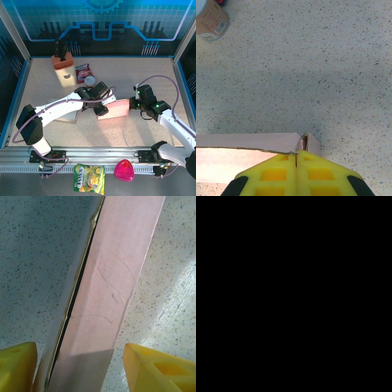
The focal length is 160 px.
Question: how far sideways is the box at (110, 289) from the tool tip
(Unit: mm) Reply in plain English.
Answer: Just about 16 mm to the right.

Question: wrist view, how much up or down to line the jaws with the box at (110, 289) (mm)? Reply in plain English.
Answer: Just 36 mm up.

Question: What forward advance puts the fingertips level with the box at (110, 289) (mm)? Reply in plain English.
Answer: Still 10 mm.

